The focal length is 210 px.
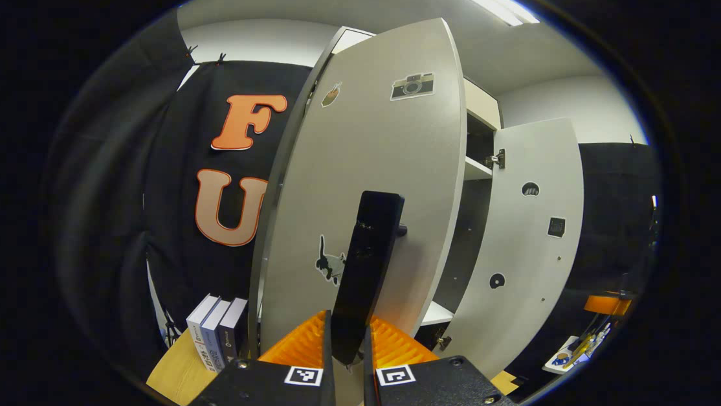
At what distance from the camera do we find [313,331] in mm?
98

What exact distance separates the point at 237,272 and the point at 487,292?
828mm

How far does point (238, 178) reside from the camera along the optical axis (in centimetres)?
66.3

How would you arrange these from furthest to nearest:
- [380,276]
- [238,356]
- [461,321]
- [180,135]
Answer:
1. [180,135]
2. [461,321]
3. [238,356]
4. [380,276]

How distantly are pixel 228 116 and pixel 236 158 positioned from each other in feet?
0.688

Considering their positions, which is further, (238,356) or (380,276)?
(238,356)

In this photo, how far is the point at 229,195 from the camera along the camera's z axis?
65.3 cm

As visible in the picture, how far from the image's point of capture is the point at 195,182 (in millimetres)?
606

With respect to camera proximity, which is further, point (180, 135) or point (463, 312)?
point (180, 135)

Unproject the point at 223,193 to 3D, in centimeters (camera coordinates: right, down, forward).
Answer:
(-50.2, -4.7, 64.4)

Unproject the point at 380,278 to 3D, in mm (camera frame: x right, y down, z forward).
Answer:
(11, 44, 100)

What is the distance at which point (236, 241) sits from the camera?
663 mm

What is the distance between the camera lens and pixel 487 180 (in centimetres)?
35.3

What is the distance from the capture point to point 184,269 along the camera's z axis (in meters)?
0.582

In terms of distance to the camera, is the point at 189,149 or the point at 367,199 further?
the point at 189,149

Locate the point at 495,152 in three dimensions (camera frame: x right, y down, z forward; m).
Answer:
(0.264, -0.114, 0.332)

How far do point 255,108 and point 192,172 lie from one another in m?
0.377

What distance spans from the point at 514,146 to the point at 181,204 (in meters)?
1.026

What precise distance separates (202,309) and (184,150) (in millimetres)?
711

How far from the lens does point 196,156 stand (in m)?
0.599

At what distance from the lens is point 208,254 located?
2.070 feet

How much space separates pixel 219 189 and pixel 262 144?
9.88 inches

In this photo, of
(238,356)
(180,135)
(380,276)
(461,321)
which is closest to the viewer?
(380,276)
